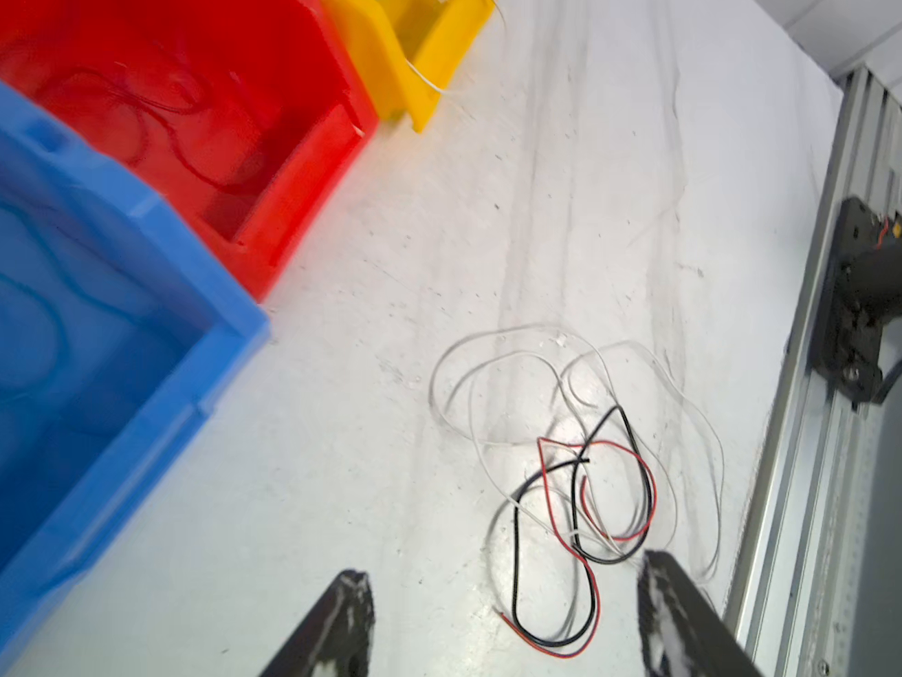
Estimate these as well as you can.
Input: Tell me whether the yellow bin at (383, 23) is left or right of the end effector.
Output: Left.
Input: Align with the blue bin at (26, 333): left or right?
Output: Left.
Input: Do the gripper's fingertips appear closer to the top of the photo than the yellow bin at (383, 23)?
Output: No.
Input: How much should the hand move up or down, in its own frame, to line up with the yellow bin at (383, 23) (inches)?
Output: Up by 4.2 inches.
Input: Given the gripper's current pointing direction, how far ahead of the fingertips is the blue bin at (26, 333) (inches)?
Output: 4.6 inches.
